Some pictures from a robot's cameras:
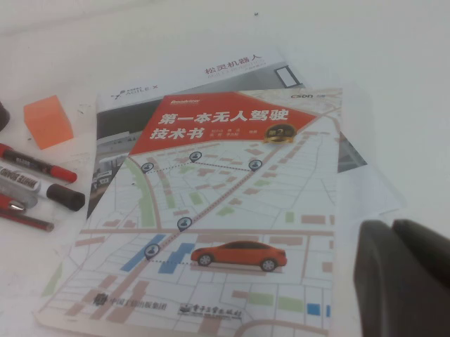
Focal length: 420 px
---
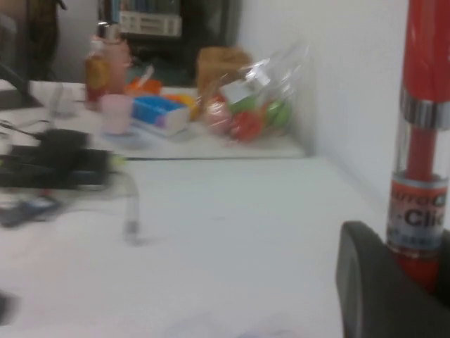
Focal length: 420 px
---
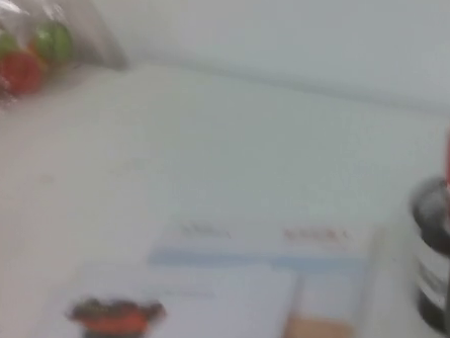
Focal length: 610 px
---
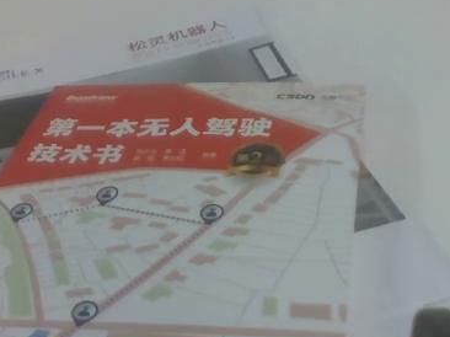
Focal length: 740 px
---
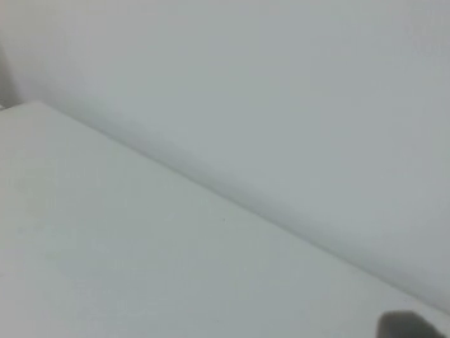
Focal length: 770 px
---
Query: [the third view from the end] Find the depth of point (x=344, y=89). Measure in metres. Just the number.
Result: 0.802
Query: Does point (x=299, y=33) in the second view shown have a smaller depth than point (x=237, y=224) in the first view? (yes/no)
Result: No
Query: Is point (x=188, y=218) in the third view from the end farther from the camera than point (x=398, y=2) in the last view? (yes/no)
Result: Yes
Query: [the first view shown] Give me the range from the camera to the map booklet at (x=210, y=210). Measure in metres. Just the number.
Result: 0.298
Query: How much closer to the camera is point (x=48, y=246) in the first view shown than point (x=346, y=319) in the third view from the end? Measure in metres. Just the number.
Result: 0.167
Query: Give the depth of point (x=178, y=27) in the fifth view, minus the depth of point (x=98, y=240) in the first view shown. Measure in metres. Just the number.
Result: 0.381
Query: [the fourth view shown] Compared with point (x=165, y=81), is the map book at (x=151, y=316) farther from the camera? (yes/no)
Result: No
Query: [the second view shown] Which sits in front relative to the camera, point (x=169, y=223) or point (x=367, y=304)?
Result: point (x=367, y=304)
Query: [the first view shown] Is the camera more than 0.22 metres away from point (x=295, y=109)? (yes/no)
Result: Yes
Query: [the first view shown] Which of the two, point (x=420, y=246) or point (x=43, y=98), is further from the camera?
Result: point (x=43, y=98)
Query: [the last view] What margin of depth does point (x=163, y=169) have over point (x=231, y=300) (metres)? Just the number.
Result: 0.191
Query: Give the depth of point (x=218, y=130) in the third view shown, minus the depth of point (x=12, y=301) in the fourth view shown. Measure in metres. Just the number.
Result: 0.521
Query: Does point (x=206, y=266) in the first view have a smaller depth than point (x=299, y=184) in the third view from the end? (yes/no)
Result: Yes
